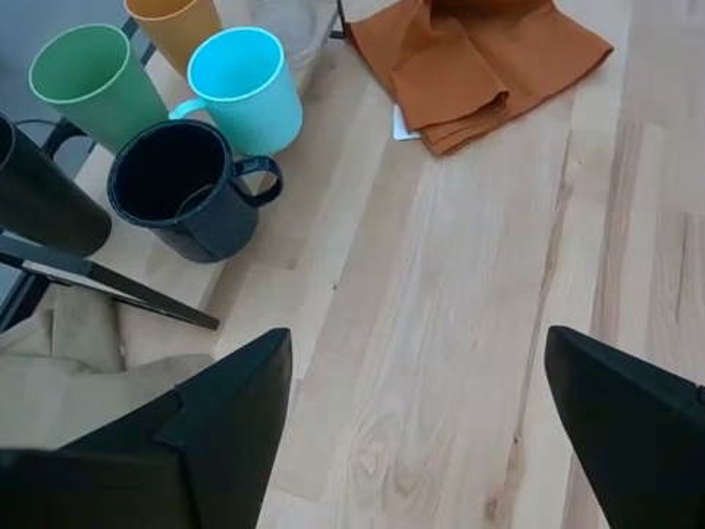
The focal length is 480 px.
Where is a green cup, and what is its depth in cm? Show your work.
Pixel: (99, 100)
Opposite edges: (61, 111), (138, 60)
Span in pixels = √((138 - 61)² + (111 - 60)²) = 92 px
Physical span ≈ 7.3 cm
Distance = focal length · physical span / span in pixels = 480 · 7.3 / 92 = 38.1 cm
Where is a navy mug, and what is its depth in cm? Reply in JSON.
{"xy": [179, 196], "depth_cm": 44.7}
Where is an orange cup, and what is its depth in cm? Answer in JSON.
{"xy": [174, 31], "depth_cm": 44.1}
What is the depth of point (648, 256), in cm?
44.4
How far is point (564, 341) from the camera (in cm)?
9.8
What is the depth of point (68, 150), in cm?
141.7
